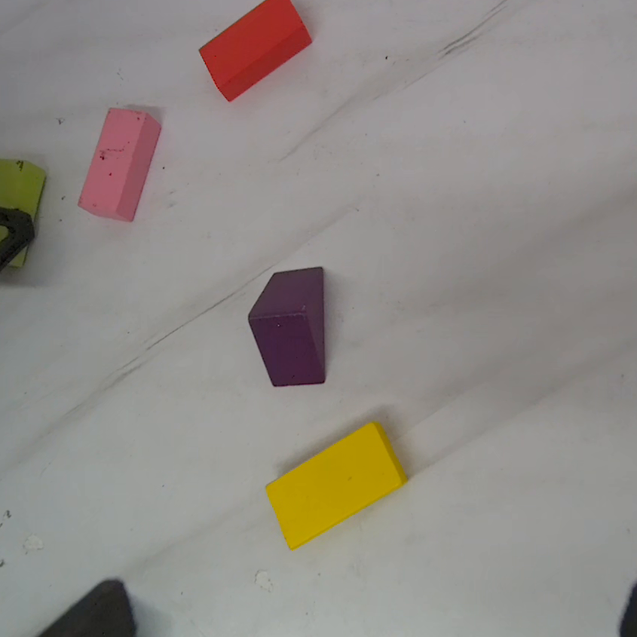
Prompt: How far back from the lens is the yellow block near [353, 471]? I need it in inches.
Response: Estimated at 9.1 inches.

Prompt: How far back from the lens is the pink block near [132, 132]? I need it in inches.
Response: Estimated at 11.7 inches.

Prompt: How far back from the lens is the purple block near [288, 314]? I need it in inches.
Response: Estimated at 9.3 inches.

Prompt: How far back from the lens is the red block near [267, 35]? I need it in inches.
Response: Estimated at 11.4 inches.

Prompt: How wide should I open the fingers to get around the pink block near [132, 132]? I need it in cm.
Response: 3.2 centimeters wide.

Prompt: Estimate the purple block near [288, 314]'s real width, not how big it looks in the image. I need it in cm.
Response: 3.4 centimeters, roughly.

